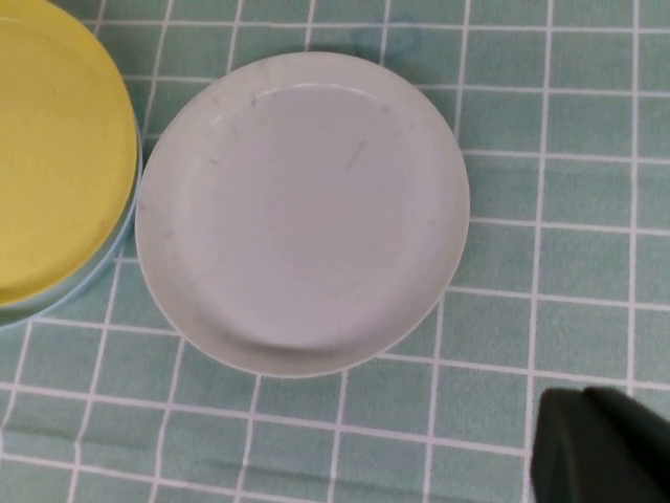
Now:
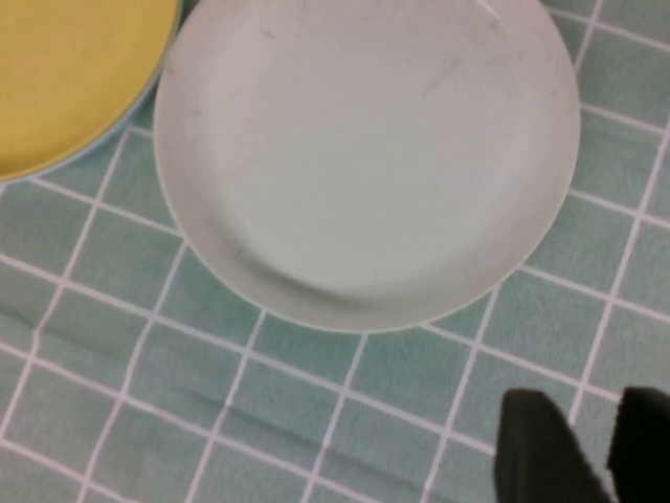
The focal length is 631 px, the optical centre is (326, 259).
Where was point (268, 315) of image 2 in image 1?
[263, 379]
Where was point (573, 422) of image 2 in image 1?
[531, 405]
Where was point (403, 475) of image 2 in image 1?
[404, 486]
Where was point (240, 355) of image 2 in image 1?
[246, 420]
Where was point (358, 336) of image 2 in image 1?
[339, 376]
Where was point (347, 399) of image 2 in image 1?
[342, 433]
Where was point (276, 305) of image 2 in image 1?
[268, 368]
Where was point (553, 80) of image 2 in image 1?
[437, 139]
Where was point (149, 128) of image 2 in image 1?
[135, 256]
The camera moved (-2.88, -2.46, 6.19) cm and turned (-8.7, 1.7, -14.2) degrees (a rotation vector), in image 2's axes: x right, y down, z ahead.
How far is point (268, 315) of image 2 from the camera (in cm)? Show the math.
In image 1: (263, 379)
Lens distortion: small
With the camera's turn undone = (263, 379) rotated by (8.7, -1.7, 14.2) degrees = (230, 262)
Shift in y = 262 - 315 = -53 px
Pixels from centre = 262 - 259 = 3 px
Depth = (focal length * move down - pixels from centre * move ahead) / shift = (631 * (-2.46) - 3 * 6.19) / (-53) = (-1552.26 - 18.57) / (-53) = -1570.83 / (-53) = 29.6 cm
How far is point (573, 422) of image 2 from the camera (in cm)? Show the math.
In image 1: (531, 405)
Lens distortion: small
With the camera's turn undone = (531, 405) rotated by (8.7, -1.7, 14.2) degrees = (476, 348)
Shift in x = 476 - 573 = -97 px
Pixels from centre = 476 - 326 = 150 px
Depth = (focal length * move right - pixels from centre * move ahead) / shift = (631 * (-2.88) - 150 * 6.19) / (-97) = (-1817.28 - 928.5) / (-97) = -2745.78 / (-97) = 28.3 cm
